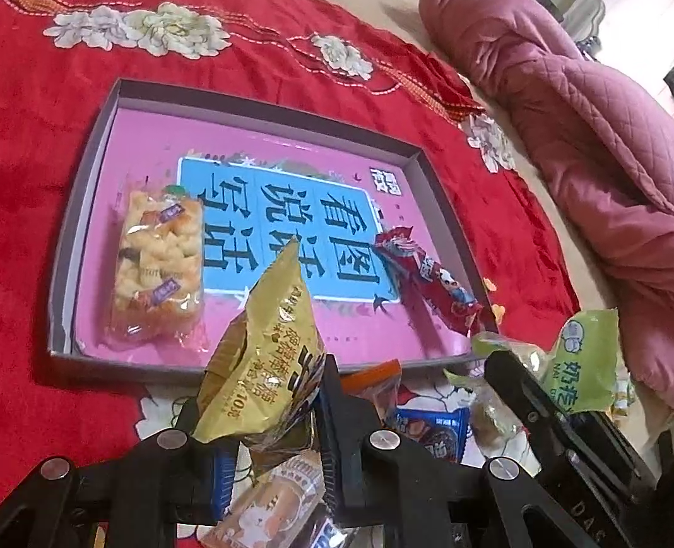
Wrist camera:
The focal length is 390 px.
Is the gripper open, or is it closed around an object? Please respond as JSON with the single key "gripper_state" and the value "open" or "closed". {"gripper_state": "closed"}
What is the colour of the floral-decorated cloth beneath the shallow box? The cloth is red.
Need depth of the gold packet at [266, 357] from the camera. 8.8 centimetres
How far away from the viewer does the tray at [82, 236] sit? 19.7 centimetres
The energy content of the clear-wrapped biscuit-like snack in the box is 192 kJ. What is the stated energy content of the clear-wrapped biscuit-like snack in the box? The stated energy content of the snack is 192 kJ.
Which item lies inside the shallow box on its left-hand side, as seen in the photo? A clear-wrapped biscuit-like snack lies inside the box on its left-hand side.
